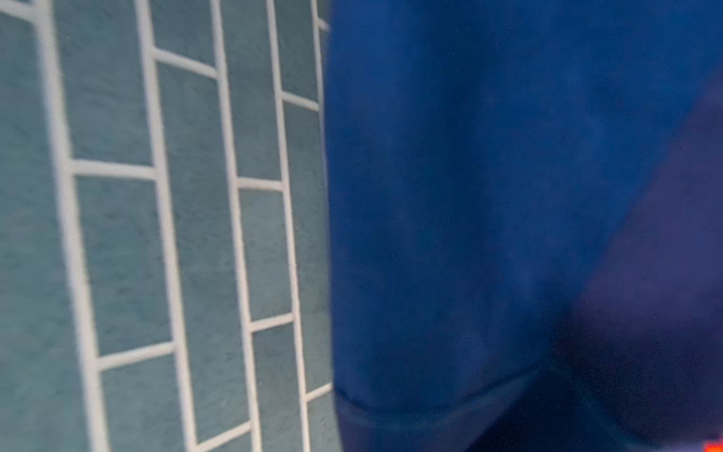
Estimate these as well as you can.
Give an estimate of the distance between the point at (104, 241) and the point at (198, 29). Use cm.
Somewhere around 13.9 cm.

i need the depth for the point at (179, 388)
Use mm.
It's 232 mm away.

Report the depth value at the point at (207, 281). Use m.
I'd estimate 0.252 m.

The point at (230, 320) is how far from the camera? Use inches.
I'd say 10.2 in.

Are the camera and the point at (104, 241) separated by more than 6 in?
yep

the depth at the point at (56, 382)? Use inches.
Approximately 7.7 in.

